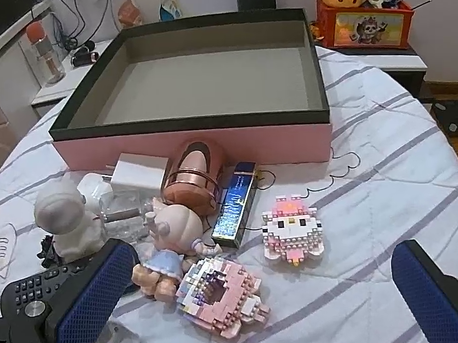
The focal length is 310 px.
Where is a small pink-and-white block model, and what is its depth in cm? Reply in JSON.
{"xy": [292, 228], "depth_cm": 21.4}
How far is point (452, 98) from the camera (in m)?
1.394
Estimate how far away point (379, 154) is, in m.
0.282
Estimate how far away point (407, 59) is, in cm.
96.3
